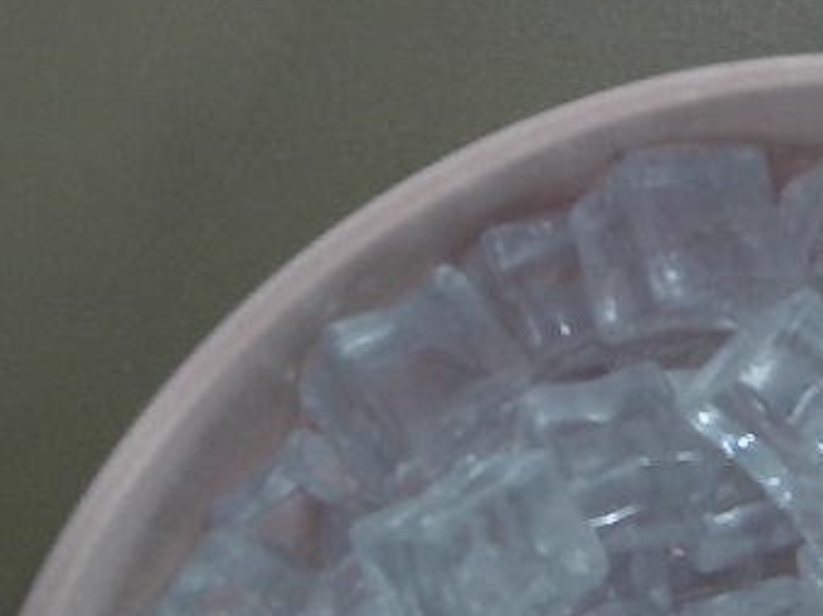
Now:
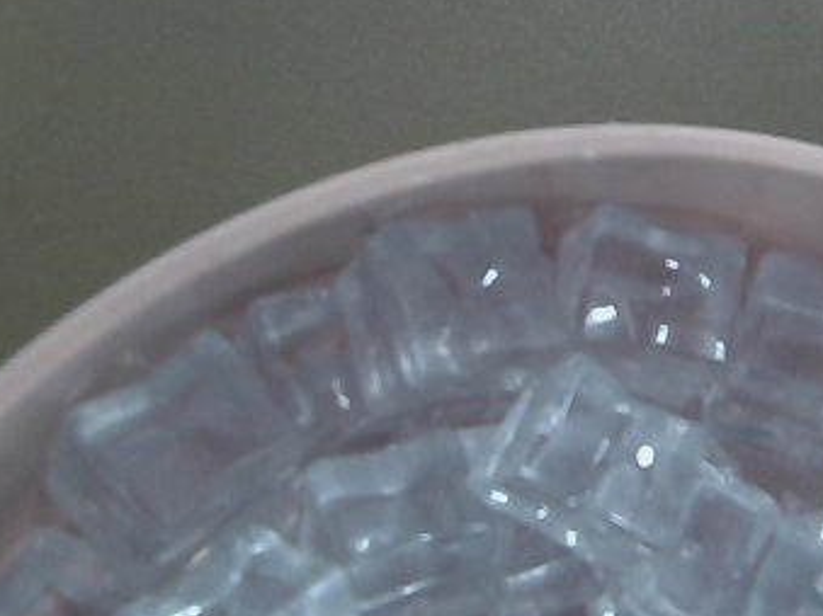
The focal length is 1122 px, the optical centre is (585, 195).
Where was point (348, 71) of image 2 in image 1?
[567, 30]
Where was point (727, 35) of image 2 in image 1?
out of view
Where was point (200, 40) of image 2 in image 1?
out of view
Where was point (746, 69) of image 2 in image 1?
out of view
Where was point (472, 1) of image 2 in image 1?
out of view
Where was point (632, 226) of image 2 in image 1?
out of view
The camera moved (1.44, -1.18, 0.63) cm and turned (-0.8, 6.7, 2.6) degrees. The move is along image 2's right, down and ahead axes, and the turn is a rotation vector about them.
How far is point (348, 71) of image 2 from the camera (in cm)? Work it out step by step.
Match in image 1: (567, 30)
Lens distortion: small
Corrected for the turn = (567, 30) rotated by (0.8, -6.7, -2.6) degrees = (427, 16)
Parallax in x = 427 - 348 = 79 px
Pixels from centre = 427 - 585 = -158 px
Depth = (focal length * move right - pixels from centre * move ahead) / parallax = (1122 * 1.44 - (-158) * 0.63) / 79 = (1615.68 - (-99.54)) / 79 = 1715.22 / 79 = 21.7 cm
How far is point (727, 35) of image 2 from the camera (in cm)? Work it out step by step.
Match in image 1: out of view, so can't triangulate
Depth: about 23.6 cm
